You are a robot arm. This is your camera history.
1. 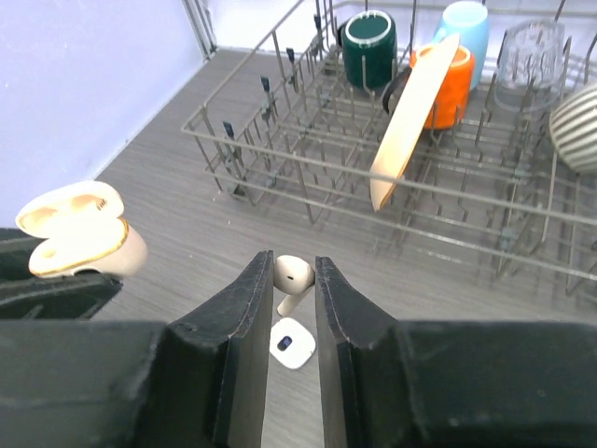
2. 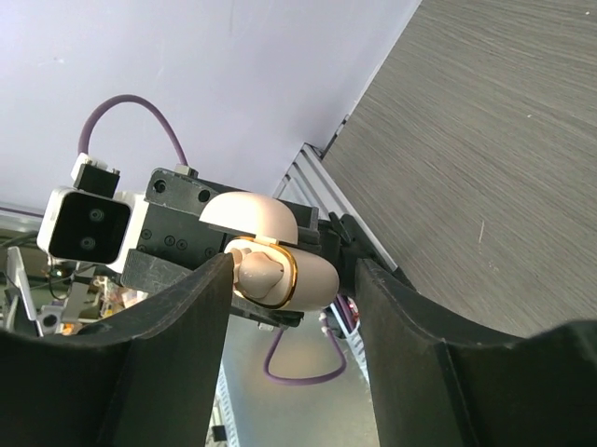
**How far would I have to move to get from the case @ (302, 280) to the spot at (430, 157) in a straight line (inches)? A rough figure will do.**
15

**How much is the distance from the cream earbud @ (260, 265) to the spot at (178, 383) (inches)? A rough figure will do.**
2

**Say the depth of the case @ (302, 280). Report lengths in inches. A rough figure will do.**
5

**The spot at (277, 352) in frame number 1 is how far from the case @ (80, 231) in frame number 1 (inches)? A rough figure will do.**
10

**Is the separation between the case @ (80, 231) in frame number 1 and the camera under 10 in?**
yes

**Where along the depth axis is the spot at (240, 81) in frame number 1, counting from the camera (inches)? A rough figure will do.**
29

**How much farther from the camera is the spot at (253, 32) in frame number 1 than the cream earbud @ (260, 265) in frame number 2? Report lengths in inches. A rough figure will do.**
27

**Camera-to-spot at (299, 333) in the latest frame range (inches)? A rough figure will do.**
23

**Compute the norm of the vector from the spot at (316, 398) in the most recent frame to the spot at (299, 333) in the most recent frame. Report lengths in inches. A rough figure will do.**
4

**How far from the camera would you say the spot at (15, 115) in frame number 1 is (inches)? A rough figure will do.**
22

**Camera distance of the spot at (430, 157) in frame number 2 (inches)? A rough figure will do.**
18

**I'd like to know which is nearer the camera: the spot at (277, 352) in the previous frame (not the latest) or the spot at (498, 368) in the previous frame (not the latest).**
spot at (498, 368) in the previous frame (not the latest)

